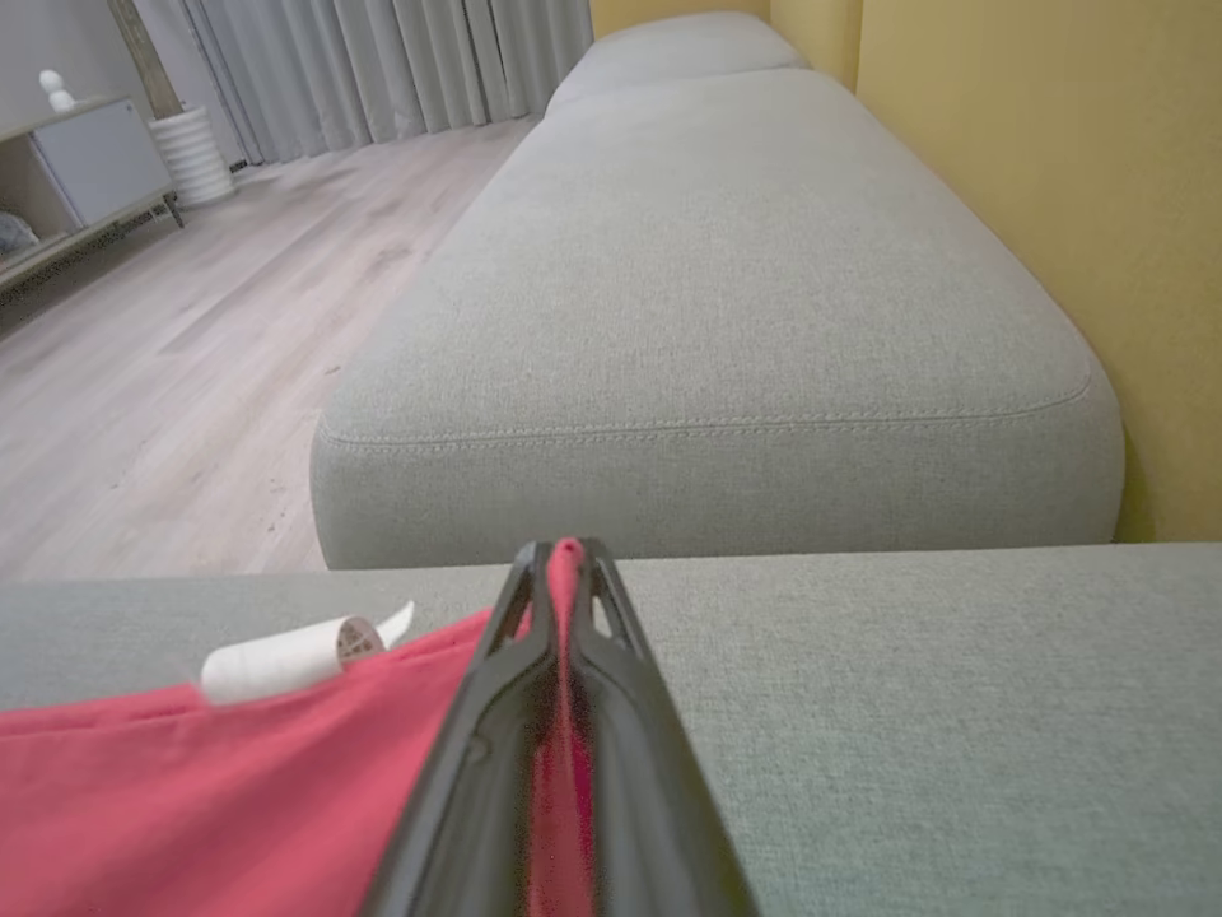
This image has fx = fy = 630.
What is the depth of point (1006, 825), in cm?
15.9
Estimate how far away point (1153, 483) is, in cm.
37.5
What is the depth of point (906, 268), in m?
0.443
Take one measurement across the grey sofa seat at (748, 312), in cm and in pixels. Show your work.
Physical size ~ 49.8 cm
Edge pixels: (381, 325), (1053, 303)
Size in pixels = sqrt((1053 - 381)**2 + (325 - 303)**2) = 672 px
